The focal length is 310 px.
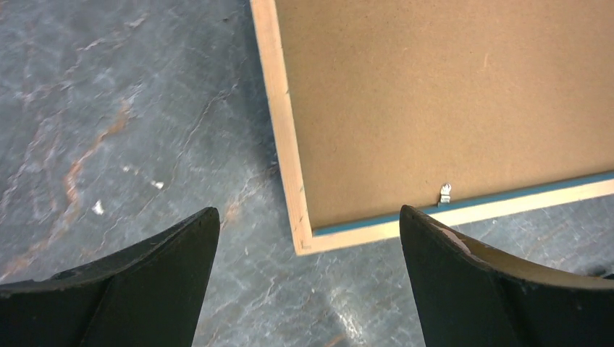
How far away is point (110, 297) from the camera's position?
6.9cm

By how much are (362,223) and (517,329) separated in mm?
185

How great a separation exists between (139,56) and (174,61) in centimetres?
2.2

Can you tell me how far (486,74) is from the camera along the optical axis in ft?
0.743

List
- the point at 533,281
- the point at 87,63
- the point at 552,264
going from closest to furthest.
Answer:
1. the point at 533,281
2. the point at 87,63
3. the point at 552,264

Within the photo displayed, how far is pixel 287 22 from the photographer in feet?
0.645

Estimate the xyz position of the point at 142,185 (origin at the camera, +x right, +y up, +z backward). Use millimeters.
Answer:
(-124, -8, -227)

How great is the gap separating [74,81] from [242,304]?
21.1 cm

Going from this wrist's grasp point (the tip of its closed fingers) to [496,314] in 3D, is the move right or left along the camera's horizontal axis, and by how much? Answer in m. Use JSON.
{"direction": "right", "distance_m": 0.044}

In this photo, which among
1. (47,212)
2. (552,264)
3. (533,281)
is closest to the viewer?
(533,281)

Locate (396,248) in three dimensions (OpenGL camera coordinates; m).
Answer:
(0.074, -0.065, -0.276)

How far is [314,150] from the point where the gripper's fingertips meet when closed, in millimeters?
85

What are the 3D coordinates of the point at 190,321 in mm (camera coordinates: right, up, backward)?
(-44, -54, -113)

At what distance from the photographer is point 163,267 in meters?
0.094

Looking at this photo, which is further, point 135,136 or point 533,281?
point 135,136

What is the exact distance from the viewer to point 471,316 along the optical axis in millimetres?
81

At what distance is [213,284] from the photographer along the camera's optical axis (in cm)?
26.4

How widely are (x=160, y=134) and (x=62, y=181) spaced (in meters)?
0.077

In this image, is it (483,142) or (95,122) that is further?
(483,142)

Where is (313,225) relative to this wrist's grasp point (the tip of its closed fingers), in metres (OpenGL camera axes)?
(0.003, -0.022, -0.097)

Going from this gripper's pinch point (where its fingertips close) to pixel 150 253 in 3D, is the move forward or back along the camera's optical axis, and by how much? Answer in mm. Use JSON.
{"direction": "back", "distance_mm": 58}

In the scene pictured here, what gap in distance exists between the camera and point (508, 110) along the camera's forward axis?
0.239m

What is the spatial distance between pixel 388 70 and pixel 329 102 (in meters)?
0.046

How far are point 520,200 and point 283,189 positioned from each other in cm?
19.9

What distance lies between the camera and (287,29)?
197 mm

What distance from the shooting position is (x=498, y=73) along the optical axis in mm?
228
